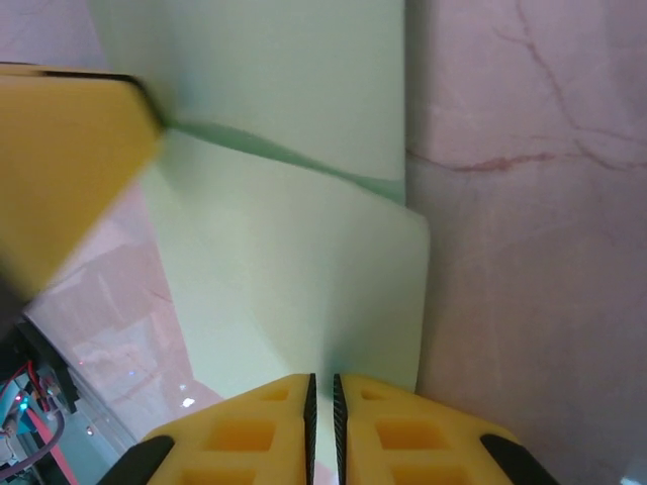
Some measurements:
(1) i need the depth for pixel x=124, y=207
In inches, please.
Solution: Estimated at 5.5 in.
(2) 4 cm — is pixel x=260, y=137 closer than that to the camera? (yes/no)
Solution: no
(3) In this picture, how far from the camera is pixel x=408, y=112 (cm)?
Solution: Looks like 6.1 cm.
